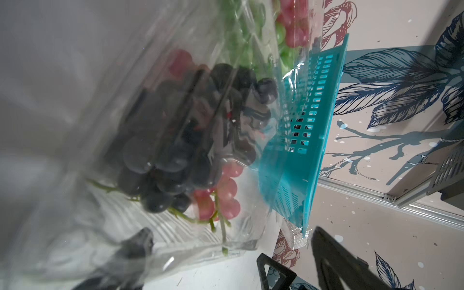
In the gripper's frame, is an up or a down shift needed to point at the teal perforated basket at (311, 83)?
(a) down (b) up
b
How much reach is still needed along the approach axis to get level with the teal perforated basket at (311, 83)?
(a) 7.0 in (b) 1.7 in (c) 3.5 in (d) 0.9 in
a
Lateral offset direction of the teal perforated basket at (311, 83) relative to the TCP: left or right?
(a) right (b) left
a
